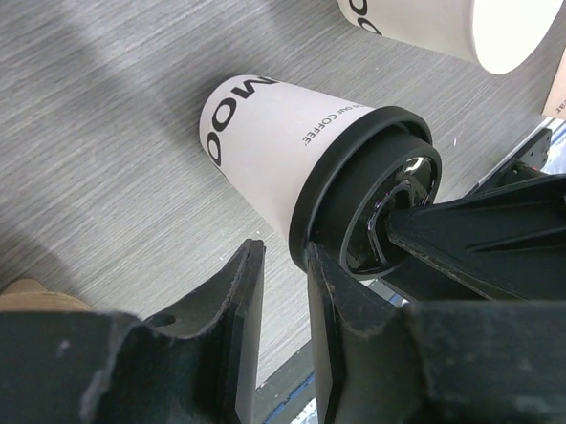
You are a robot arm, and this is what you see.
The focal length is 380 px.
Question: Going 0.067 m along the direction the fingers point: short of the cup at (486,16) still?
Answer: Yep

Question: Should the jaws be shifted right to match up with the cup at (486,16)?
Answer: Yep

